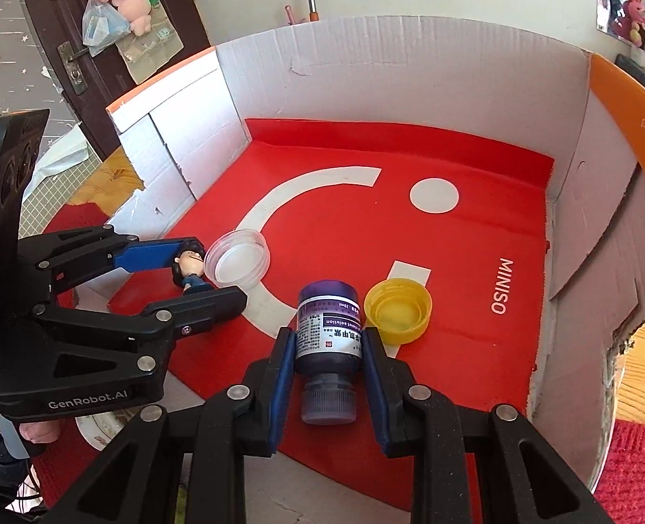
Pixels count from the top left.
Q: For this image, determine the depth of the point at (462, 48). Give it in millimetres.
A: Approximately 122 millimetres
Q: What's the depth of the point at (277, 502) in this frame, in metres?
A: Approximately 0.089 metres
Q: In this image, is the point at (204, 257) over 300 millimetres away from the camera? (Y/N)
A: N
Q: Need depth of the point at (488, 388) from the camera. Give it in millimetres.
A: Approximately 100 millimetres
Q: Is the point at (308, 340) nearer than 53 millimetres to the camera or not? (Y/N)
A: N
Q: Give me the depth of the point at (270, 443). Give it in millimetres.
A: Approximately 63 millimetres
